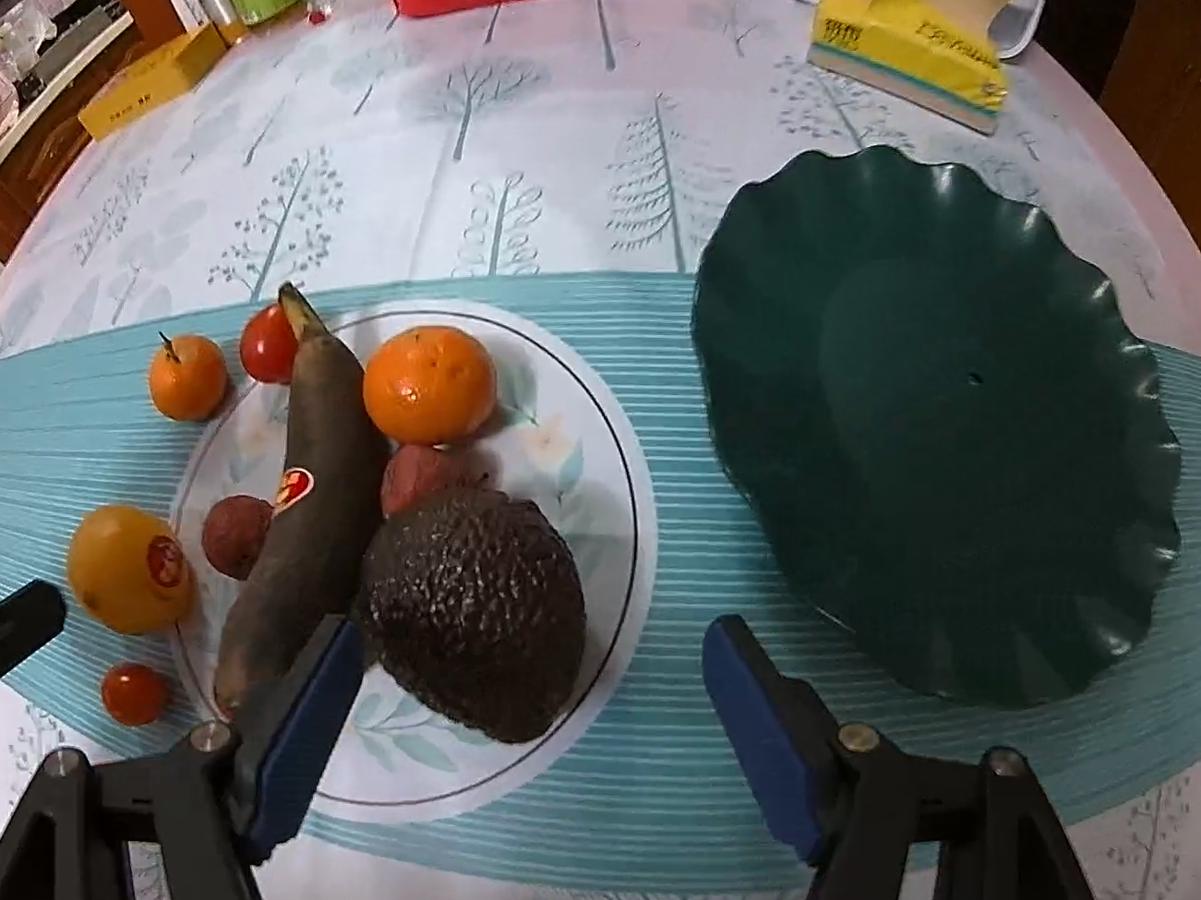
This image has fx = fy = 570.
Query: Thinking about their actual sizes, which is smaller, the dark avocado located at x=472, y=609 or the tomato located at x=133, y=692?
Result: tomato
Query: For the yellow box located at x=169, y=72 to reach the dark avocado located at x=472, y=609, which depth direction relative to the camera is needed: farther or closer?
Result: closer
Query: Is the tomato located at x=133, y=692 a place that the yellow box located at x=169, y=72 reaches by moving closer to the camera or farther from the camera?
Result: closer
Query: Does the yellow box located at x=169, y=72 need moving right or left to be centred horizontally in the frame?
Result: right
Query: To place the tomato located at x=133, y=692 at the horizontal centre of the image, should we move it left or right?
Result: right
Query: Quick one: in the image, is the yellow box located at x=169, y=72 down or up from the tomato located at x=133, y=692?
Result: up
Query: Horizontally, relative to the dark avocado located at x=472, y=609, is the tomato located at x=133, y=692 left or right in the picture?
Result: left
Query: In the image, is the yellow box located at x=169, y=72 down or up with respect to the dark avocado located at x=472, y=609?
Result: up
